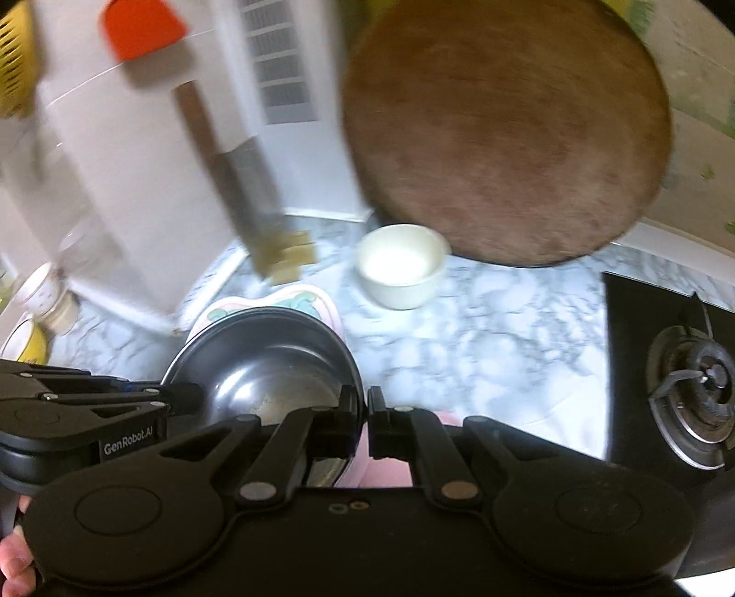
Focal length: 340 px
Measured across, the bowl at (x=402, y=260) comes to 0.110 meters.
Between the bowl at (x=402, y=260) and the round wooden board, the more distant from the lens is the bowl.
